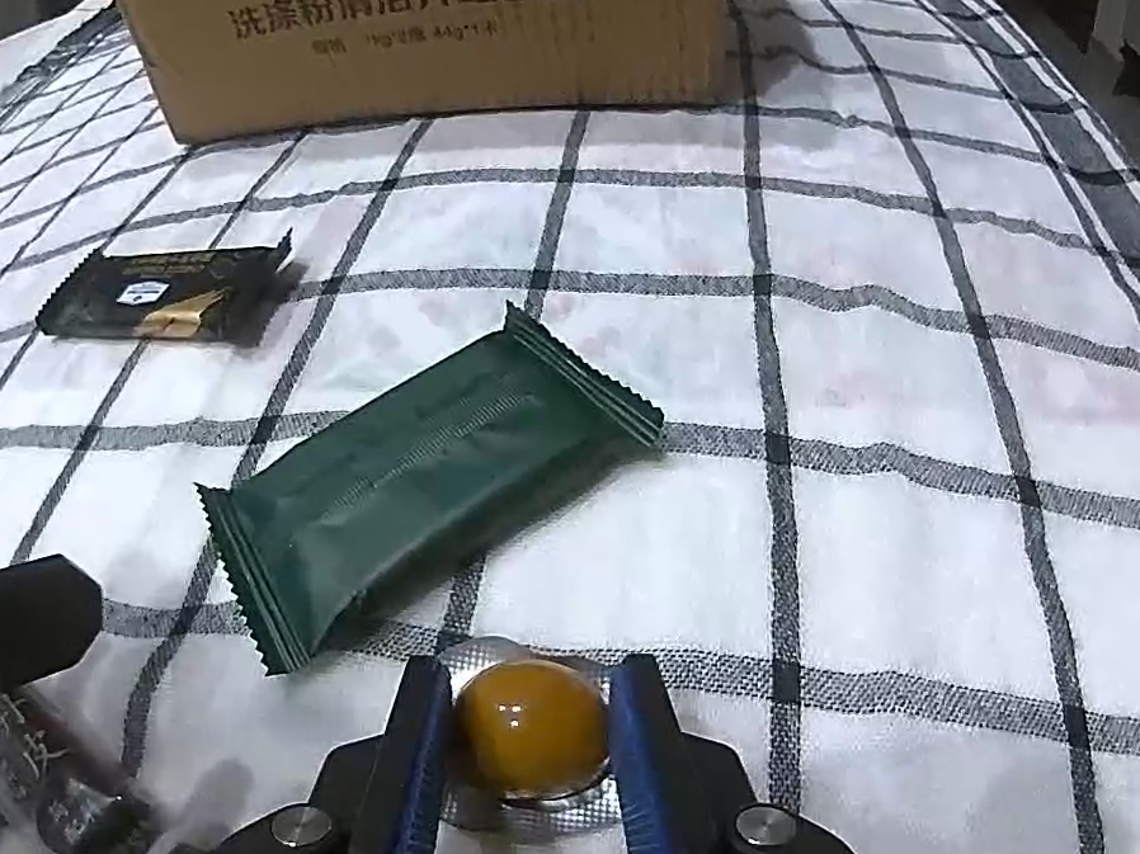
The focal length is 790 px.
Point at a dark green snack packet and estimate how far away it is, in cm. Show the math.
Position in the image: (486, 438)
Edge pixels: (233, 587), (599, 373)
Apparent size = √((599 - 233)² + (587 - 373)²) = 424 px
Actual size ≈ 8.9 cm
Distance from the camera = focal length × actual size / apparent size = 790 × 8.9 / 424 = 16.6 cm
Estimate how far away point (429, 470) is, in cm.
15.9
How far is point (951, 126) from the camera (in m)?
0.239
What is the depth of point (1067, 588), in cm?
13.1
